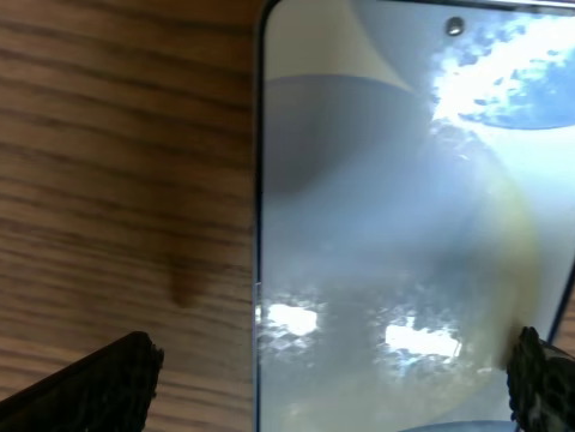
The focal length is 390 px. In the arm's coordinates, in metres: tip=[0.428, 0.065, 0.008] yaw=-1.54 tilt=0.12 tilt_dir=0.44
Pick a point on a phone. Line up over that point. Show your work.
Phone: at (448, 108)
Where the gripper would land: (335, 339)
Error right in the image ≈ 0.023 m
Error up in the image ≈ 0.058 m
Image right, in the arm's axes = (cos(yaw), sin(yaw)) = (cos(-1.54), sin(-1.54)) = (0.031, -1.000)
Image up, in the arm's axes = (-sin(yaw), cos(yaw)) = (1.000, 0.031)
Move = error right × image right + error up × image up = 0.023 × (0.031, -1.000) + 0.058 × (1.000, 0.031) = (0.059, -0.021) m
New position = tip + move = (0.428, 0.065) + (0.059, -0.021) = (0.487, 0.044) m
Distance to move = √(0.059² + (-0.021)²) = 0.063 m
Lined up before moving (within 0.02 m)? 0.063 ≥ 0.02, so no
